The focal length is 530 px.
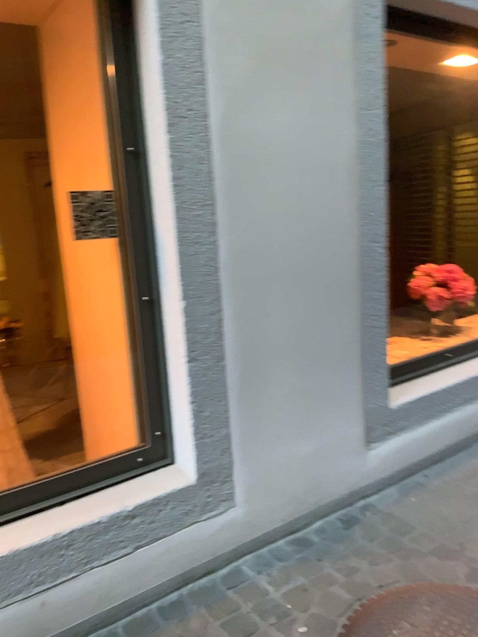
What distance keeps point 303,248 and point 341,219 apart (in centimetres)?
22

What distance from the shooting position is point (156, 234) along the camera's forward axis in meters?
1.69

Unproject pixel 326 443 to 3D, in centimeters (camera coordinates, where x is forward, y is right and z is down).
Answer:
(211, 35, 52)

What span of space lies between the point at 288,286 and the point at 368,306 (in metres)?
0.42

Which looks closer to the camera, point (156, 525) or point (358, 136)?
point (156, 525)

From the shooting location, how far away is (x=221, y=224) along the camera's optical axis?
1721 mm

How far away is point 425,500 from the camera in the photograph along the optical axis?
2240mm

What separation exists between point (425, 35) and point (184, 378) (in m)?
1.94

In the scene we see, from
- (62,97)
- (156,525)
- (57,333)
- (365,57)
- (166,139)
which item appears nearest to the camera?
(166,139)

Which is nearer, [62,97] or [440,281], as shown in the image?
[440,281]

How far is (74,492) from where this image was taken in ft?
5.53

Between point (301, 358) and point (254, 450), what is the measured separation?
1.24 feet

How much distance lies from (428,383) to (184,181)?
5.34 feet

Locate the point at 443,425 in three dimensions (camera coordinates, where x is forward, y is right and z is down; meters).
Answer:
(2.55, 0.98, 0.55)

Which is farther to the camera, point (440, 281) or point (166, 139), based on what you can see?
point (440, 281)

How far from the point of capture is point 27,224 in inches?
177

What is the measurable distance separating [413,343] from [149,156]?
1855mm

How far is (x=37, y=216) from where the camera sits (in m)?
4.56

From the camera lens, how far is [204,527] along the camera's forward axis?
5.95 feet

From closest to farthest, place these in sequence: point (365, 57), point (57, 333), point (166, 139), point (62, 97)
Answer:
point (166, 139), point (365, 57), point (62, 97), point (57, 333)

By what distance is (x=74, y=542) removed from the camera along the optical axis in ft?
5.11

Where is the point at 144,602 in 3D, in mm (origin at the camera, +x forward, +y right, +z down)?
(1691, -298, 925)

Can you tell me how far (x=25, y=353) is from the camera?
159 inches
